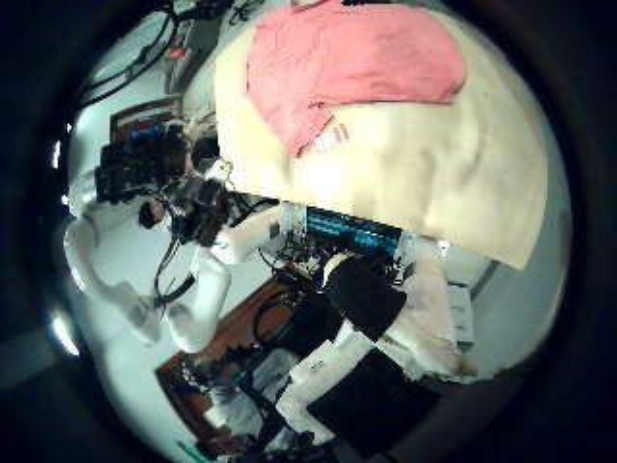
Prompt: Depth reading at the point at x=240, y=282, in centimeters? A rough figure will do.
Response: roughly 162 cm

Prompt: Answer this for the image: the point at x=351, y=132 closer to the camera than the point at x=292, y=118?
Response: yes

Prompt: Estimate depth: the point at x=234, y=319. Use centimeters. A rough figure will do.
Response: roughly 121 cm

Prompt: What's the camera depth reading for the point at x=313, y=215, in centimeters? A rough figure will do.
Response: roughly 52 cm

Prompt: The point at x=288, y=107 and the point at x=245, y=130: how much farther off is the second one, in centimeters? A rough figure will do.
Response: roughly 14 cm

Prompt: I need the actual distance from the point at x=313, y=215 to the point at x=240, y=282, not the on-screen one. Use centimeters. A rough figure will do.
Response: roughly 154 cm

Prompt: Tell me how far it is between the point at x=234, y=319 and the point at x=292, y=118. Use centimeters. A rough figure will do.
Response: roughly 162 cm

